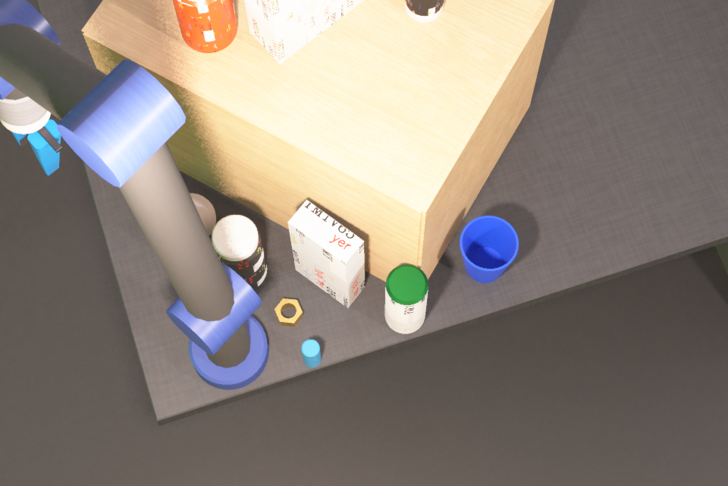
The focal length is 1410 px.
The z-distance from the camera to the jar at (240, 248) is one hundred seventy-six centimetres.
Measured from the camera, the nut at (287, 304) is one hundred eighty-six centimetres away.
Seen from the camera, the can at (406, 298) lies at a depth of one hundred seventy-four centimetres.
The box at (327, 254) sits one hundred seventy-two centimetres from the camera.
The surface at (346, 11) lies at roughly one hundred sixty-seven centimetres from the camera.
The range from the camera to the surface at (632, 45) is two hundred centimetres.
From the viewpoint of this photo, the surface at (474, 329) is two hundred seventy-one centimetres away.
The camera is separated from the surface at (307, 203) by one hundred seventy-three centimetres.
